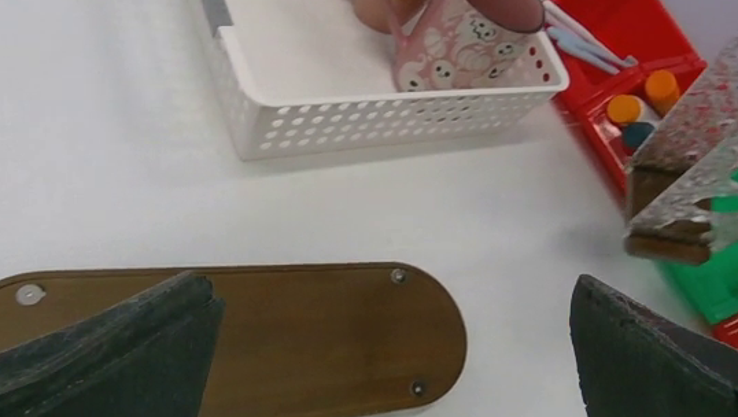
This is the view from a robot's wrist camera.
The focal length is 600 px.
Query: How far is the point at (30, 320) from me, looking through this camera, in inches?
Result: It's about 12.6 in away.
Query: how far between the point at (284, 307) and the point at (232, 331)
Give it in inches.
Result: My estimate is 1.4 in.
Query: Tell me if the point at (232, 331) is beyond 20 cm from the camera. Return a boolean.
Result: true
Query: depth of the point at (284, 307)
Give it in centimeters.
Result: Around 37.7 cm.
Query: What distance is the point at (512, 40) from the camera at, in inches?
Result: Maybe 17.8 in.
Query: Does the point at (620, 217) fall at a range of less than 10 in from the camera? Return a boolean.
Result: false
